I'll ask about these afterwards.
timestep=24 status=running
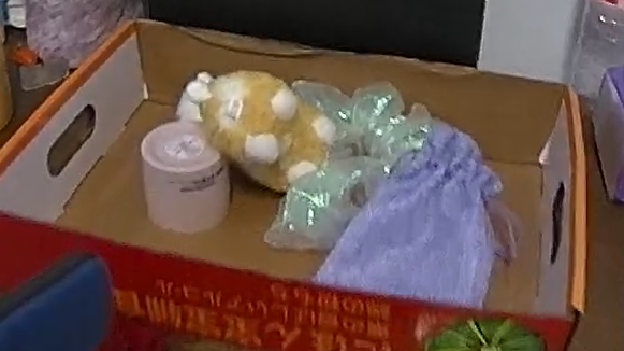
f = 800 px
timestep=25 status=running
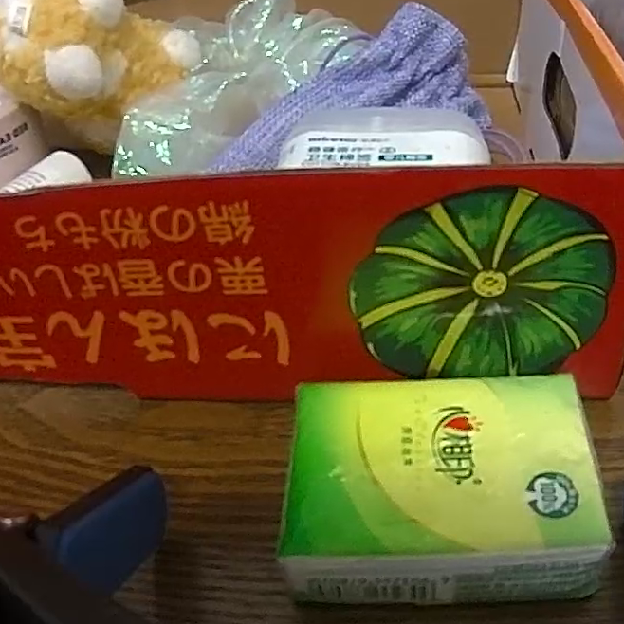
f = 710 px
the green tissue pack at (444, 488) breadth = 6.5 centimeters
